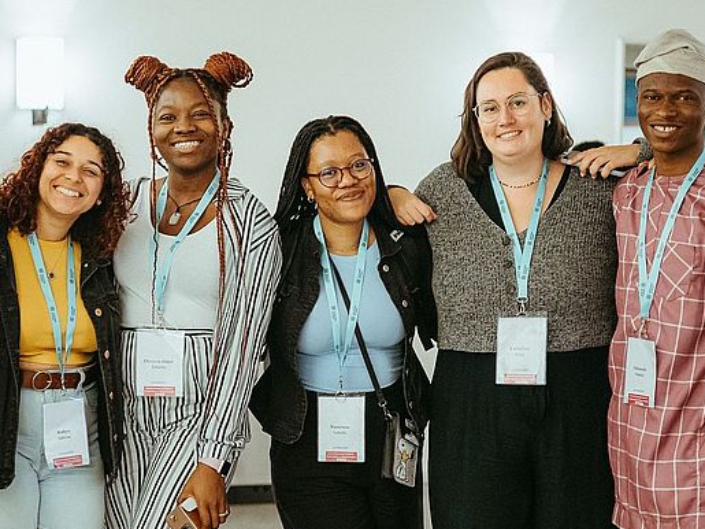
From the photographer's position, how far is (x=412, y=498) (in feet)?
10.2

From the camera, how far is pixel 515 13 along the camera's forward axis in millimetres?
6465

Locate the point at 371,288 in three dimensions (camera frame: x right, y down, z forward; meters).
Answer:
(0.05, 0.06, 3.04)

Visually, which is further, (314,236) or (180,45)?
(180,45)

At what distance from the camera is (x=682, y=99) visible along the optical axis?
9.67 ft

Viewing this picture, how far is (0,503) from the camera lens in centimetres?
269

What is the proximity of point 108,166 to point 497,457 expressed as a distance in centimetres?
123

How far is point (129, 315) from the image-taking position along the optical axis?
2.86 metres

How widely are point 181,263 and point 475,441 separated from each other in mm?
877

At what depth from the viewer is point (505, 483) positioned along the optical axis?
2908mm

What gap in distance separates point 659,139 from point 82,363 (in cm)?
156

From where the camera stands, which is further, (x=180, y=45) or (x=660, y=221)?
(x=180, y=45)

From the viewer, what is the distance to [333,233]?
309 cm

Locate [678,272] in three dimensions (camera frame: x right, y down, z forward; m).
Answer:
(0.80, 0.02, 2.85)

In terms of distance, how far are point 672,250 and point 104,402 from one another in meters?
1.46

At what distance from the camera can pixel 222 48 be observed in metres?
6.06

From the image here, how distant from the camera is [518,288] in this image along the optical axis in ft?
9.64

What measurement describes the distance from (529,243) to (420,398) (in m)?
0.54

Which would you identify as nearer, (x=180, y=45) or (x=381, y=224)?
(x=381, y=224)

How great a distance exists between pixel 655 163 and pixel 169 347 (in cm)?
135

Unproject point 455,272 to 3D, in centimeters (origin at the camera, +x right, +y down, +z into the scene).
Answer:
(27, 2, 303)
